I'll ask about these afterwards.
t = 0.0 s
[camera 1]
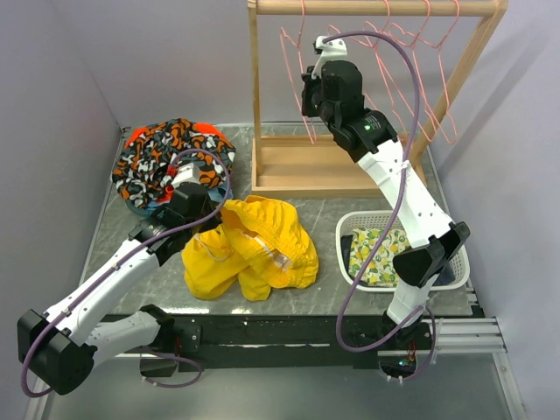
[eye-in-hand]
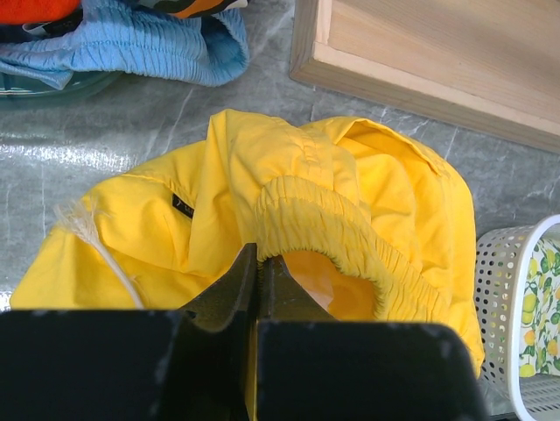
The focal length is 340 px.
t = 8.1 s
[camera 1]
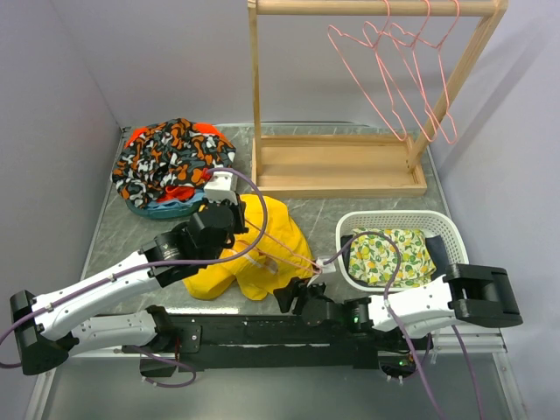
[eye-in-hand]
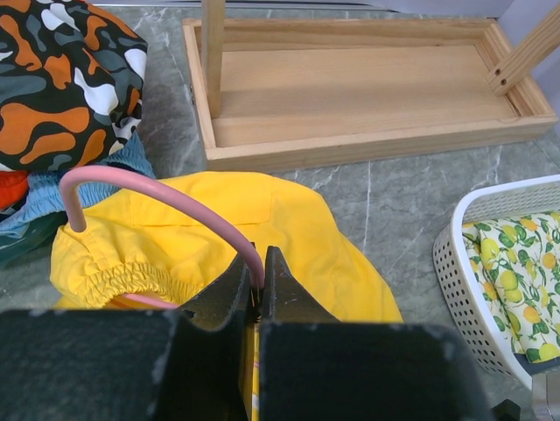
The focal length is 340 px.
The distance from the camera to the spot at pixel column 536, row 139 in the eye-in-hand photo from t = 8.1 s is 0.59 metres.
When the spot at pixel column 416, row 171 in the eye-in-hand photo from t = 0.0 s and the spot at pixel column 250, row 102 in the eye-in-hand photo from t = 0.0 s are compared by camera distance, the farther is the spot at pixel column 250, row 102 in the eye-in-hand photo from t = 0.0 s.
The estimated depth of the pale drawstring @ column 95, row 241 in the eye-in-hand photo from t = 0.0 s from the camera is 0.23 metres.
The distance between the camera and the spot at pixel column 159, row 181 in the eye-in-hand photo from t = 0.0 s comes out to 0.25 metres.
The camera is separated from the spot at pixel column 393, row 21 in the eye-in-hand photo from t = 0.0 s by 0.38 metres.
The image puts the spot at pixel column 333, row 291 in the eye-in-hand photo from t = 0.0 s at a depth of 0.17 metres.
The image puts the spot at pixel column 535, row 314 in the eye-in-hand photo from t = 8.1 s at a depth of 0.40 metres.
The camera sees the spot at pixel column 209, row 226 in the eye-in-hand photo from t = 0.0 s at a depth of 0.22 metres.
